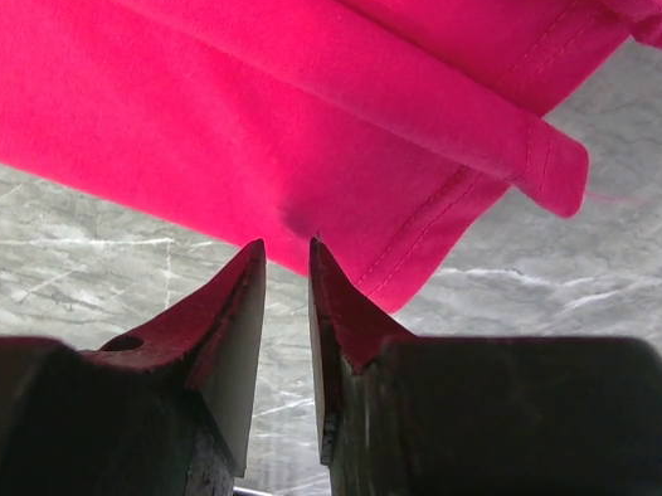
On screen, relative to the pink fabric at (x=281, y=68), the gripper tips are lower.
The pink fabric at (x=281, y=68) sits 5.5 cm from the gripper's fingertips.
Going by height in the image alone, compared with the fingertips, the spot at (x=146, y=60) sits higher.
